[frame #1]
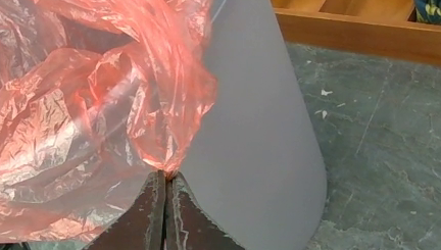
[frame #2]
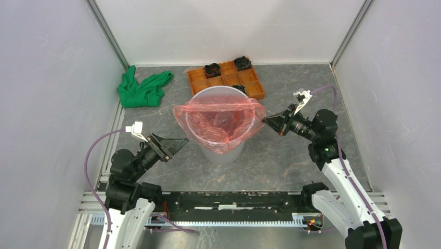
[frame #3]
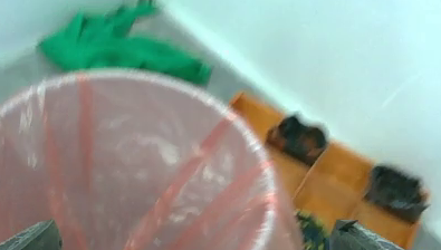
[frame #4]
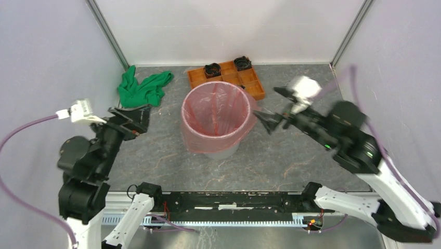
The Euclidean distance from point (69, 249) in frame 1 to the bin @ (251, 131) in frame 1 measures 12.5 inches.
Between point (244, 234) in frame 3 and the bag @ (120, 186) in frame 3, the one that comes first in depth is point (244, 234) in frame 3.
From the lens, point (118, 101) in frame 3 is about 18.3 inches away.
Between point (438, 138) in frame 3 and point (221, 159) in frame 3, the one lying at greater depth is point (438, 138) in frame 3.
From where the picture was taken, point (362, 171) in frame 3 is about 30.7 inches away.
